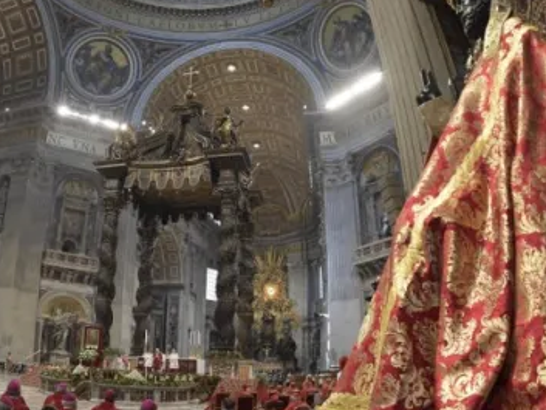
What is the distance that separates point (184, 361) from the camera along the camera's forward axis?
13005mm

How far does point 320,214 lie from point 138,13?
1275cm

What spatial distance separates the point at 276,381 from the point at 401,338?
16.9 m

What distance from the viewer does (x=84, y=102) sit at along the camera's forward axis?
892 inches

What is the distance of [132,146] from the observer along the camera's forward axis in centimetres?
1435

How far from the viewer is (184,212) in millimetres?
15541

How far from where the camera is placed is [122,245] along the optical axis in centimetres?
2156

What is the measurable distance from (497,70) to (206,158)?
12.2 metres

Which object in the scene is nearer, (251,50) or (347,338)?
(347,338)

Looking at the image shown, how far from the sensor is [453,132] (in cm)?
179

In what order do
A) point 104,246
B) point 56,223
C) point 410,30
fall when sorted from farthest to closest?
point 56,223, point 104,246, point 410,30

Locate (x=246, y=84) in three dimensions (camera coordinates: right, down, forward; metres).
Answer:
(-1.43, -6.07, 25.74)

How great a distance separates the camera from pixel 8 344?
1821 centimetres

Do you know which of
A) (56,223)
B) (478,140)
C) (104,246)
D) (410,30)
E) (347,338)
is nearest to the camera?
(478,140)

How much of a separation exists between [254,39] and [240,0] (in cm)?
200

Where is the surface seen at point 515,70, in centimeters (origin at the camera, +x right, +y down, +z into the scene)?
(78, -44, 177)

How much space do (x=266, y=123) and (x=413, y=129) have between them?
23659 mm

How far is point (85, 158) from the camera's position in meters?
22.1

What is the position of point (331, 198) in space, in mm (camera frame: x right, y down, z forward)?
(2275, -226, 20798)

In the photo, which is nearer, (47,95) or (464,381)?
(464,381)

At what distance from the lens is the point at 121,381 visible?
10.6m

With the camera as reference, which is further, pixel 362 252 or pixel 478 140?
pixel 362 252

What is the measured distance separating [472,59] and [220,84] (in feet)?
79.6
